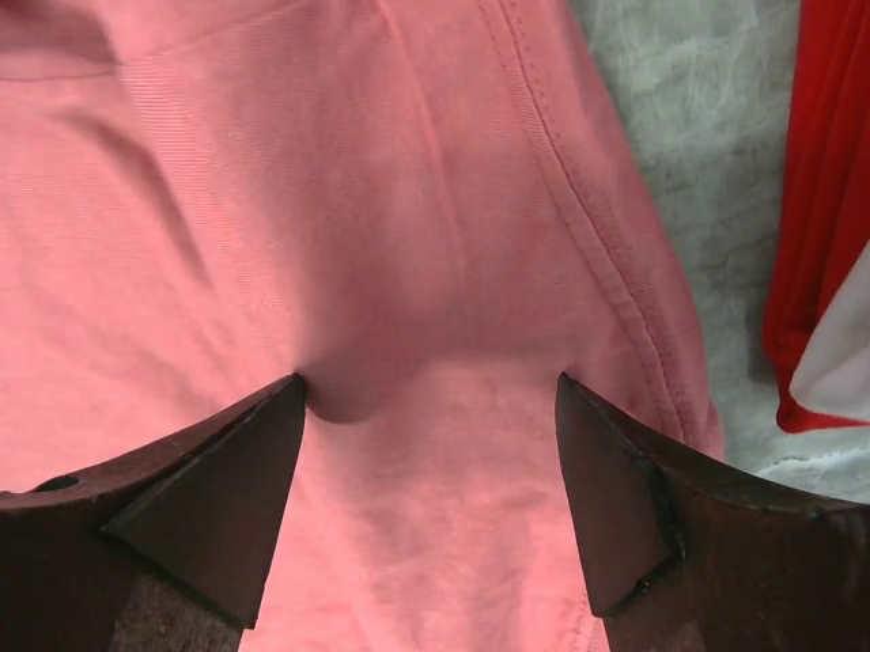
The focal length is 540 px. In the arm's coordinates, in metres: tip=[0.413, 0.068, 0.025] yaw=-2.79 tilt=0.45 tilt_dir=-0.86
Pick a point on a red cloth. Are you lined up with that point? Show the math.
Red cloth: pixel (825, 197)
Spot straight below the gripper: (430, 382)
Gap right in the picture ≈ 0.086 m
Gap up in the picture ≈ 0.057 m
Picture right, in the arm's axes = (cos(yaw), sin(yaw)) = (cos(-2.79), sin(-2.79)) = (-0.939, -0.344)
Picture up, in the arm's axes = (-sin(yaw), cos(yaw)) = (0.344, -0.939)
Move = gap right × picture right + gap up × picture up = 0.086 × (-0.939, -0.344) + 0.057 × (0.344, -0.939) = (-0.061, -0.083) m
New position = tip + move = (0.413, 0.068) + (-0.061, -0.083) = (0.352, -0.015) m
Length of the move = √((-0.061)² + (-0.083)²) = 0.103 m
Lined up (within 0.02 m)? 0.103 ≥ 0.02, so no
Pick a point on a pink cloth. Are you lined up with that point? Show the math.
Pink cloth: pixel (382, 197)
Spot straight below the gripper: (430, 382)
Gap right in the picture ≈ -0.011 m
Gap up in the picture ≈ 0.052 m
Picture right, in the arm's axes = (cos(yaw), sin(yaw)) = (cos(-2.79), sin(-2.79)) = (-0.939, -0.344)
Picture up, in the arm's axes = (-sin(yaw), cos(yaw)) = (0.344, -0.939)
Move = gap right × picture right + gap up × picture up = -0.011 × (-0.939, -0.344) + 0.052 × (0.344, -0.939) = (0.028, -0.045) m
New position = tip + move = (0.413, 0.068) + (0.028, -0.045) = (0.441, 0.023) m
Length of the move = √(0.028² + (-0.045)²) = 0.053 m
Lined up (within 0.02 m)? 0.053 ≥ 0.02, so no
